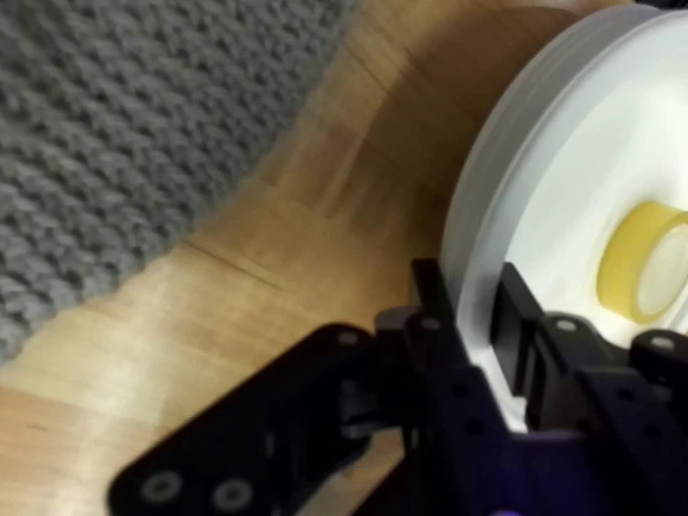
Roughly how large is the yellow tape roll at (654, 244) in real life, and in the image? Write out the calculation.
Actual span ≈ 4.4 cm
Edge pixels: (622, 315), (673, 208)
Span in pixels = √((673 − 622)² + (315 − 208)²) = 119 px
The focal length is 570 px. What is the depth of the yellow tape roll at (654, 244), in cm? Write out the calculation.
Depth = focal length × actual span ÷ span in pixels = 570 × 4.4 ÷ 119 = 21.1 cm
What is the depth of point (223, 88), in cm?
12.8
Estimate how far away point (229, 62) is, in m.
0.126
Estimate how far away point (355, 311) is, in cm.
19.1
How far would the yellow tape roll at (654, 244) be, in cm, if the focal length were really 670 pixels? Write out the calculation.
Depth = focal length × actual span ÷ span in pixels = 670 × 4.4 ÷ 119 = 24.8 cm
